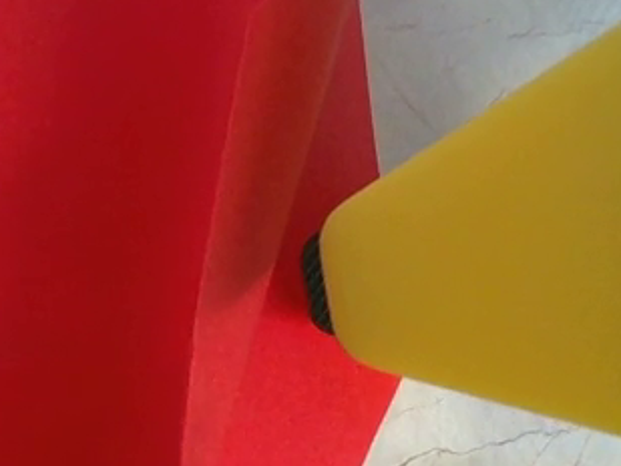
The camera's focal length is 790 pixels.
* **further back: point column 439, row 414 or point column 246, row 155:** point column 439, row 414
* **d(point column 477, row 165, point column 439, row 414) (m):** 0.100
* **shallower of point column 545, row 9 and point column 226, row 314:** point column 226, row 314
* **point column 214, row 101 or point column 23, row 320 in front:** point column 23, row 320
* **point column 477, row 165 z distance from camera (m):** 0.070
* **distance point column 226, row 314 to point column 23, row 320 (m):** 0.035
